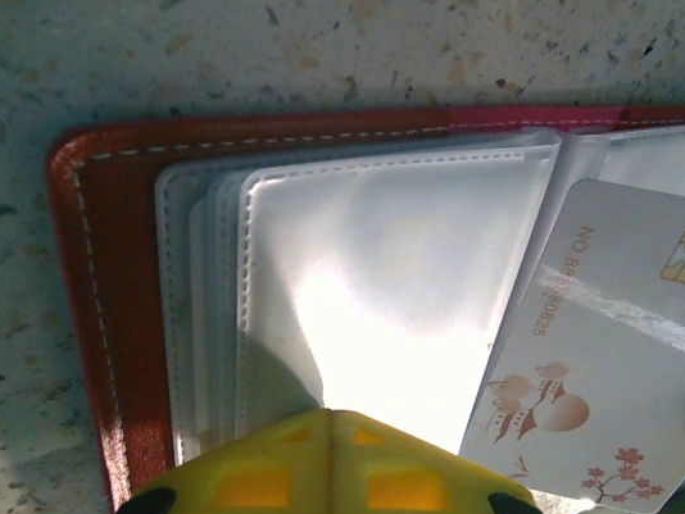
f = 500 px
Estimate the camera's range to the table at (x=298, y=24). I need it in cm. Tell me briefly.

Measured from the camera, the table at (x=298, y=24) is 6.5 cm away.

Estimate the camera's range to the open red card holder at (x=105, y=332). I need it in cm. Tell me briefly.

Measured from the camera, the open red card holder at (x=105, y=332) is 6.5 cm away.

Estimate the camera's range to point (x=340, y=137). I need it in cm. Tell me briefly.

Measured from the camera, point (x=340, y=137) is 7.2 cm away.

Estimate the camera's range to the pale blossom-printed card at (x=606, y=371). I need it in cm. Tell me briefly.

Measured from the camera, the pale blossom-printed card at (x=606, y=371) is 11.3 cm away.

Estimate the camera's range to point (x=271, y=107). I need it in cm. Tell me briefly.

Measured from the camera, point (x=271, y=107) is 6.8 cm away.

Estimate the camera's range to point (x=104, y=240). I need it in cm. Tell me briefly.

Measured from the camera, point (x=104, y=240) is 5.9 cm away.

